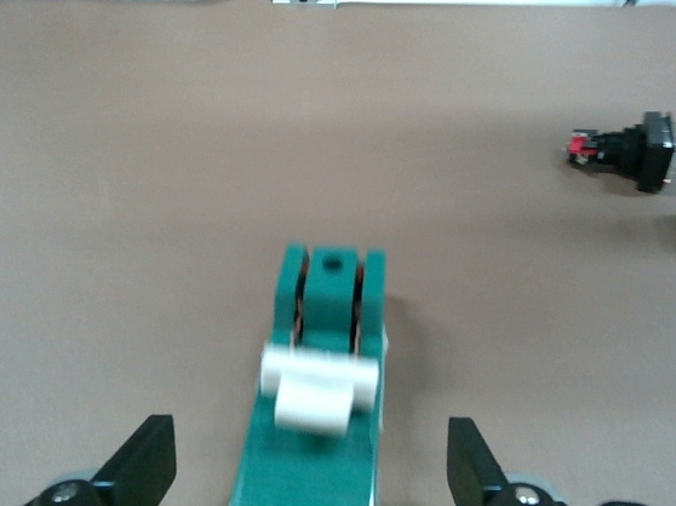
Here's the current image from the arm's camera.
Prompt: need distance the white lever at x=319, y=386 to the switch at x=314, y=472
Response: Around 26 mm

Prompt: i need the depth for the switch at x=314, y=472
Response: Around 142 mm

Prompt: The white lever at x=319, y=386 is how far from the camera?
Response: Around 149 mm

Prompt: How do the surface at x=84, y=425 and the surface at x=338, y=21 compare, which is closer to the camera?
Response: The surface at x=84, y=425

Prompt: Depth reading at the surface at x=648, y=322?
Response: Around 221 mm

